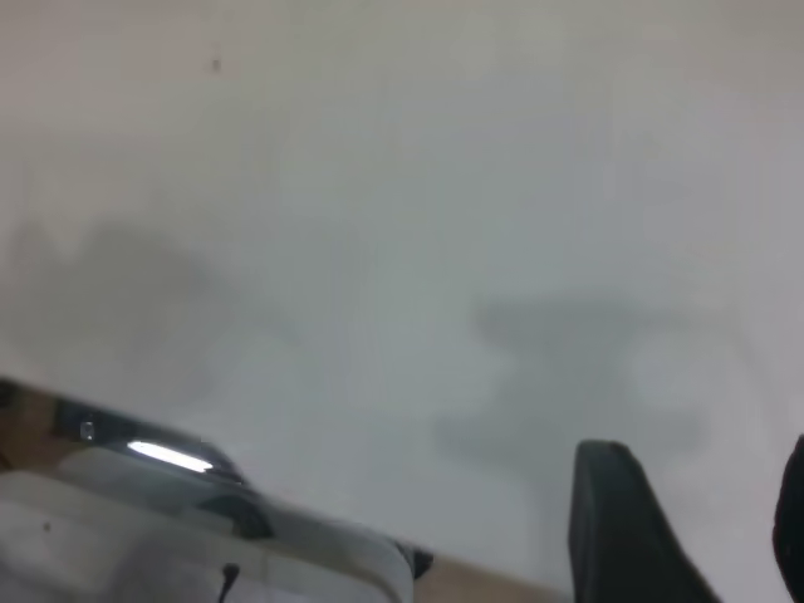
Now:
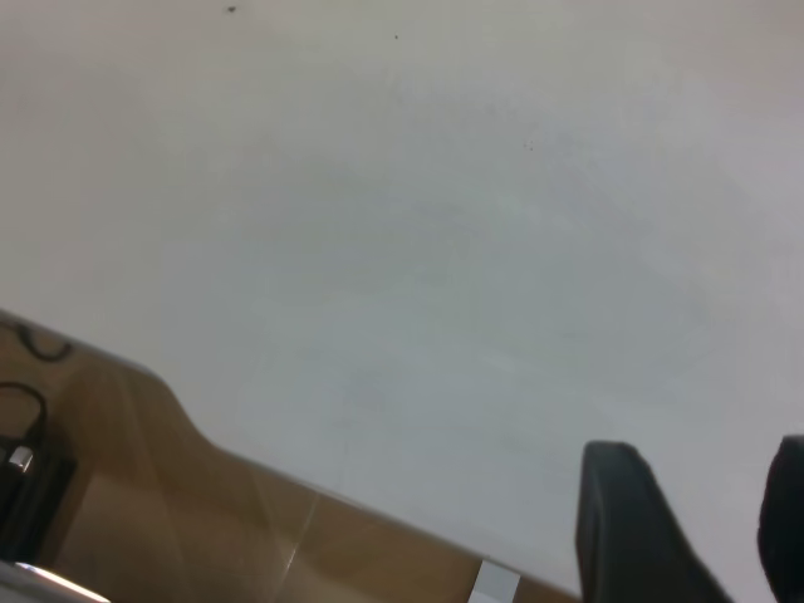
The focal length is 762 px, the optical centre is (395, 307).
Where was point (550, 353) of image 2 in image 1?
[549, 409]
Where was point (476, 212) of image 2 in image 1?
[476, 274]
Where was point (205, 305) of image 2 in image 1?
[241, 390]
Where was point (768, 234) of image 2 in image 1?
[762, 269]
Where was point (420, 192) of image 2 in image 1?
[421, 258]
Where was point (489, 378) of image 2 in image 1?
[494, 436]
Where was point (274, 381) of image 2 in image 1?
[309, 453]
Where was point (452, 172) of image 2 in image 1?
[450, 233]
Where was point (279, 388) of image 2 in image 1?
[314, 459]
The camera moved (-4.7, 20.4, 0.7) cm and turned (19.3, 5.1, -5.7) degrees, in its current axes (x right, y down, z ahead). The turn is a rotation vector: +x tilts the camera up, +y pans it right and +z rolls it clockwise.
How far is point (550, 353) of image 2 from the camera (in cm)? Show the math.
In image 1: (549, 409)
Lens distortion: small
With the camera's turn undone = (549, 409) rotated by (-19.3, -5.1, 5.7) degrees = (467, 704)
Parallax in y = 704 - 353 = 351 px
Pixels from centre = 704 - 307 = 397 px
Depth = (focal length * move down - pixels from centre * move ahead) / parallax = (762 * 20.4 - 397 * 0.7) / 351 = (15544.8 - 277.9) / 351 = 15266.9 / 351 = 43.5 cm
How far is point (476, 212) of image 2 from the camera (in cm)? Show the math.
In image 1: (476, 274)
Lens distortion: small
With the camera's turn undone = (476, 274) rotated by (-19.3, -5.1, 5.7) degrees = (399, 542)
Parallax in y = 542 - 212 = 330 px
Pixels from centre = 542 - 307 = 235 px
Depth = (focal length * move down - pixels from centre * move ahead) / parallax = (762 * 20.4 - 235 * 0.7) / 330 = (15544.8 - 164.5) / 330 = 15380.3 / 330 = 46.6 cm
